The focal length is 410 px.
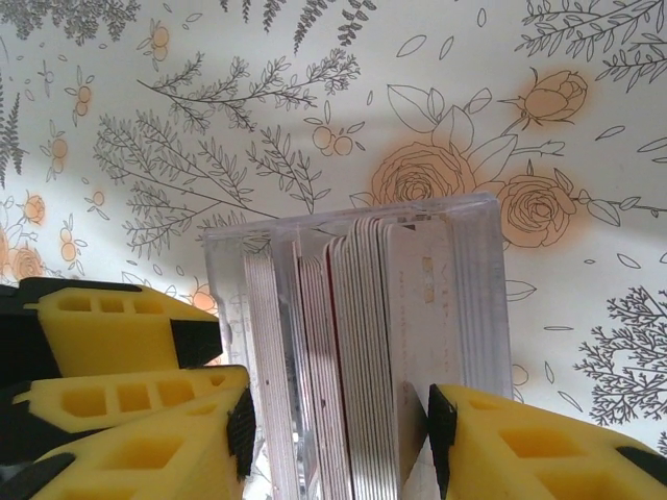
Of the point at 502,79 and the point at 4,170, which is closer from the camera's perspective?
the point at 502,79

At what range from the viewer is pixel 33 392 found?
0.328ft

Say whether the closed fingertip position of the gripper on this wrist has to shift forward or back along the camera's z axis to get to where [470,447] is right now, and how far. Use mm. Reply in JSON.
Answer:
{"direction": "back", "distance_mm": 26}

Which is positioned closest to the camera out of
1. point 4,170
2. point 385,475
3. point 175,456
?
point 175,456

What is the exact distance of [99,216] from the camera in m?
0.23

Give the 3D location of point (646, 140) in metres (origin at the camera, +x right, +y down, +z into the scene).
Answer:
(0.101, -0.036, 0.131)

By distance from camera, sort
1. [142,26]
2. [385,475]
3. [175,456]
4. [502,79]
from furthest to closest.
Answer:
[142,26], [502,79], [385,475], [175,456]

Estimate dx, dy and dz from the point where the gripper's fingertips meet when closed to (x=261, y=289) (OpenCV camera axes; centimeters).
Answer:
(-2.5, -2.3, 3.5)

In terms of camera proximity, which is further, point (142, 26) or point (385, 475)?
point (142, 26)

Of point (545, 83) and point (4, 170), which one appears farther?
point (4, 170)

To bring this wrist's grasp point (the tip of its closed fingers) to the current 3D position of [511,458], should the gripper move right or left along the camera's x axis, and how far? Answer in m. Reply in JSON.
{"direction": "right", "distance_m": 0.025}

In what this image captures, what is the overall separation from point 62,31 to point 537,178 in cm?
26.3

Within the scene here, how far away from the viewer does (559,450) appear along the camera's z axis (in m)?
0.07

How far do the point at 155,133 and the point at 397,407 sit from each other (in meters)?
0.18

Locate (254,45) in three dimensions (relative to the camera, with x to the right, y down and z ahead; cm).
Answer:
(-3.7, -9.3, 18.3)

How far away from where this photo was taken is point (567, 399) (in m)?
0.15

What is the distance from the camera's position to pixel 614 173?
0.14 metres

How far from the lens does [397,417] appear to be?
0.303ft

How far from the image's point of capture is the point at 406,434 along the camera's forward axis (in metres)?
0.10

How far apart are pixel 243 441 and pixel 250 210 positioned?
0.12 m

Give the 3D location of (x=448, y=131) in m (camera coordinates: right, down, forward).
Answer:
(0.043, -0.045, 0.155)

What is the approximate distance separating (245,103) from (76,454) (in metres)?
0.16

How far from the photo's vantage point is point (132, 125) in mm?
215

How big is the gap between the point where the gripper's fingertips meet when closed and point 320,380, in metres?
0.01

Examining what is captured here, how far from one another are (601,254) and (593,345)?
0.105 feet

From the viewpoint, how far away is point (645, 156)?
0.13 metres
